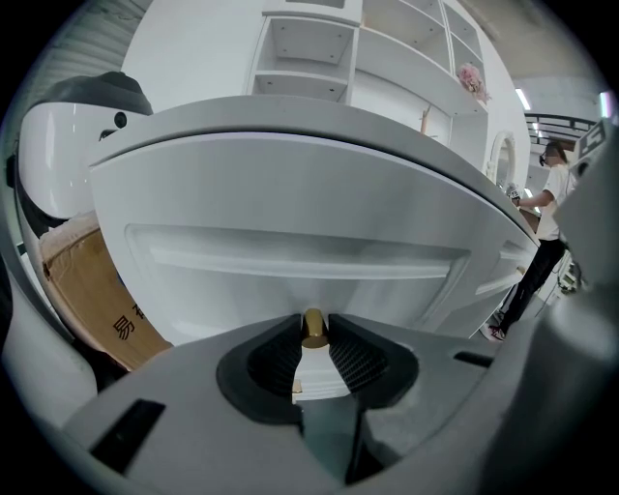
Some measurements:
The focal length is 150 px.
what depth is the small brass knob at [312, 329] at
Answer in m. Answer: Around 0.096 m.
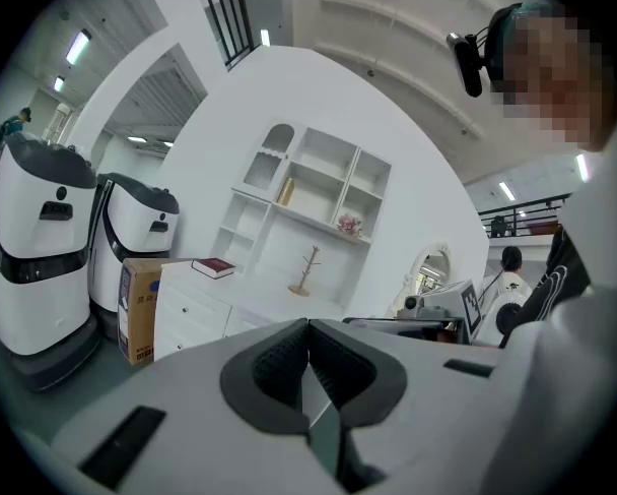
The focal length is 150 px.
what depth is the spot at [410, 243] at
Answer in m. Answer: Around 1.282 m.
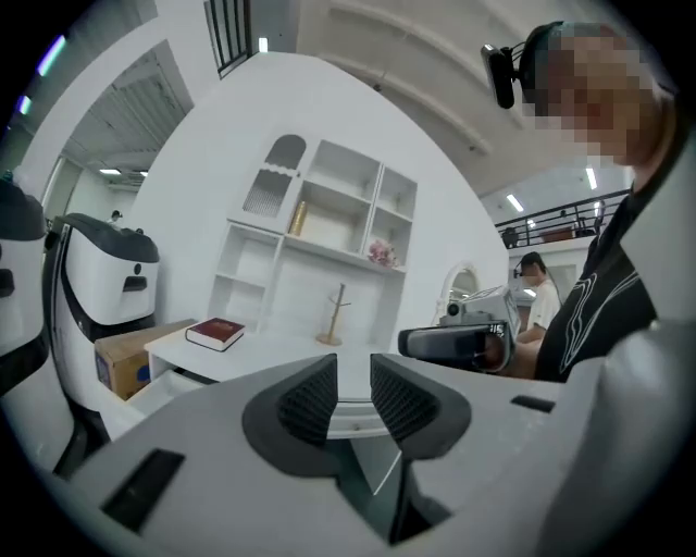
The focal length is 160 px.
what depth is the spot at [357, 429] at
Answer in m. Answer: Around 0.359 m.
